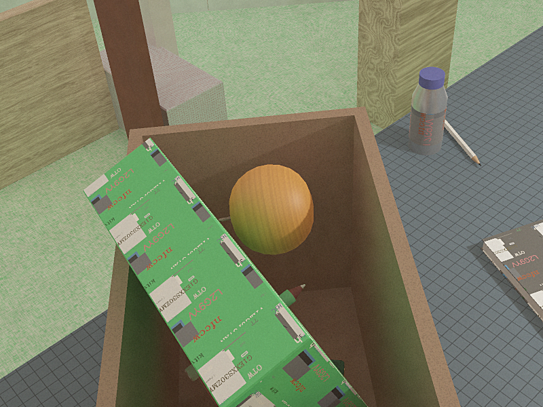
How far back from the lens is point <123, 150>? Reply in plain English.
2446 millimetres.
In terms of distance from the camera, does point <341, 171> exceed the pencil at <461, 142>?
No.
Tell me the distance from the viewpoint to the bottle at <427, 112>. Reply in plain English.
Estimated at 846 millimetres.
How far is point <256, 60> from where the picture was taken? Reply in plain English.
2844 millimetres.
Camera distance of point <333, 75>? Reply in plain English.
Looks like 2724 millimetres.
